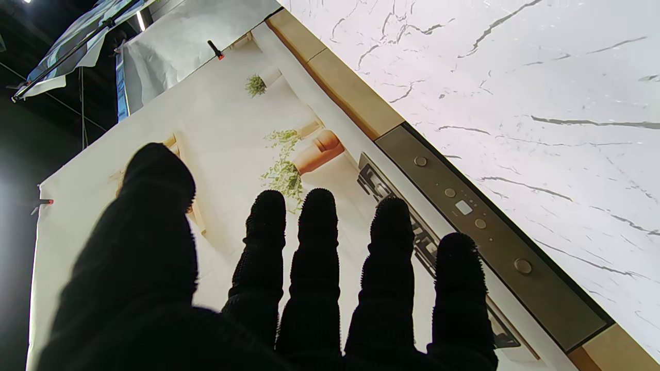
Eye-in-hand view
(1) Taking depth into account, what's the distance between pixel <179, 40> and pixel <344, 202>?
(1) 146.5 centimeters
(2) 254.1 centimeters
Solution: (2) 254.1 centimeters
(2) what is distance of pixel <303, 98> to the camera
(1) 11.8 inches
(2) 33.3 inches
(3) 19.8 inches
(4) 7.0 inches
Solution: (2) 33.3 inches
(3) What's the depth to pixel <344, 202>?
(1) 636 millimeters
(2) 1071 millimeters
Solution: (1) 636 millimeters
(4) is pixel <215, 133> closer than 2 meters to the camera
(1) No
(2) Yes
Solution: (2) Yes
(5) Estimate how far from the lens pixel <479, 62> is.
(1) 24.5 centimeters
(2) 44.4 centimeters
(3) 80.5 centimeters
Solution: (1) 24.5 centimeters
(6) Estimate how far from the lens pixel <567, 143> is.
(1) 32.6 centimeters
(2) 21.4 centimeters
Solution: (2) 21.4 centimeters
